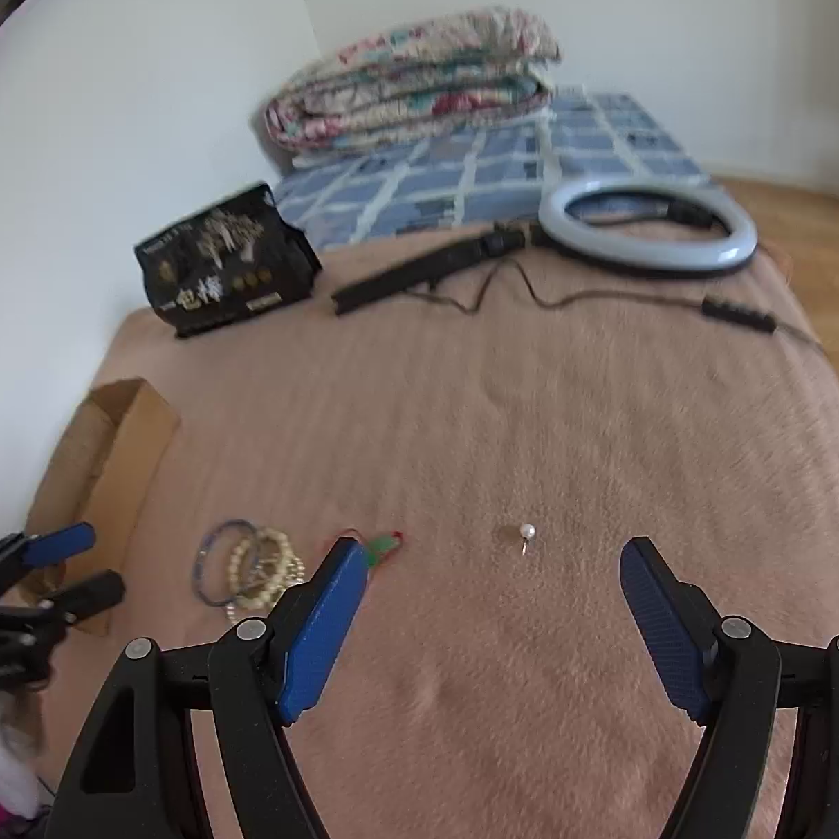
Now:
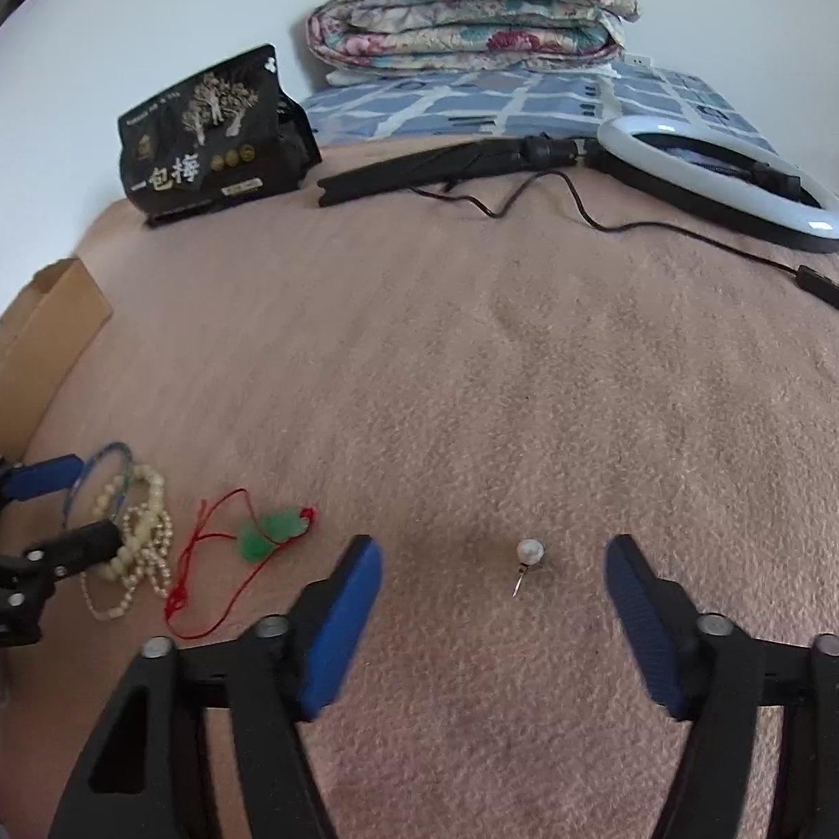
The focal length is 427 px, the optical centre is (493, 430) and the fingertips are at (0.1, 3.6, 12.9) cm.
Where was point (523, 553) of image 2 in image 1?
[523, 532]
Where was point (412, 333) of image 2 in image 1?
[434, 413]
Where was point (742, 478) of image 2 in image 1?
[651, 469]
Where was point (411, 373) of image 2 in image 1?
[441, 441]
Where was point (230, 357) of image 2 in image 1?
[310, 447]
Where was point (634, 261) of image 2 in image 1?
[574, 330]
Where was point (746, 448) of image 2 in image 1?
[653, 450]
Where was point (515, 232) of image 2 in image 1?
[488, 323]
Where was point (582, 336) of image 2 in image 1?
[543, 397]
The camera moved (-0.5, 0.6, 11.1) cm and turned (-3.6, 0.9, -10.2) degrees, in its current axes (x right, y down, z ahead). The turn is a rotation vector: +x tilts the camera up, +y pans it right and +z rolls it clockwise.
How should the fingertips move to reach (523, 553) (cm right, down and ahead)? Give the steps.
Same point in image 1: (523, 532)
Lens distortion: small
With the camera's turn undone = (523, 532) rotated by (3.6, -0.9, 10.2) degrees = (500, 507)
Shift in y = 507 - 553 = -46 px
Pixels from centre = 507 - 430 = 77 px
Depth = (focal length * move down - pixels from centre * move ahead) / shift = (427 * 0.6 - 77 * 11.1) / (-46) = (256.2 - 854.7) / (-46) = -598.5 / (-46) = 13.0 cm
Right of the camera = (x - centre x) * depth / focal length = (523 - 493) * 13.0 / 427 = 0.9 cm
Down from the camera = (y - centre y) * depth / focal length = (553 - 430) * 13.0 / 427 = 3.7 cm
Offset = (right, down, depth) - fingertips = (0.9, 3.7, 13.0) - (0.1, 3.6, 12.9) = (0.8, 0.1, 0.1) cm
Is that point where the fingertips would close? yes
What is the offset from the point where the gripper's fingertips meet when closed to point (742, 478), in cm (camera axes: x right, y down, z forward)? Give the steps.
Same point in image 1: (651, 469)
Lens distortion: too large to triangulate
Depth by eye ~ 14.1 cm
Right of the camera ~ 9.4 cm
Down from the camera ~ 1.8 cm
Offset = (right, down, depth) - fingertips = (9.4, 1.8, 14.1) - (0.1, 3.6, 12.9) = (9.3, -1.8, 1.2) cm
Is that point where the fingertips would close? no
